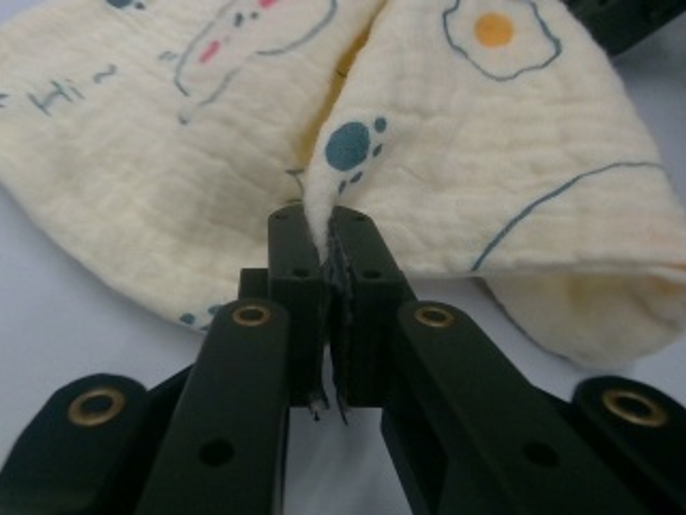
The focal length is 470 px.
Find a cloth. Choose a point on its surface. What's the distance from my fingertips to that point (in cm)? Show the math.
Where the fingertips would meet: at (327, 284), depth ≈ 11.2 cm
Cloth: at (157, 116), depth ≈ 13.2 cm
Ahead = object depth − fingertip depth = 13.2 − 11.2 = 2.0 cm
Right of the fingertips ≈ -4.6 cm
Down from the fingertips ≈ -4.6 cm
Distance = √(ahead² + right² + down²) = √(2.0² + (-4.6)² + (-4.6)²) = 6.8 cm
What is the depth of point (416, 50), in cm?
9.7
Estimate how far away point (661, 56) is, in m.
0.169
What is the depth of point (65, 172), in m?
0.127
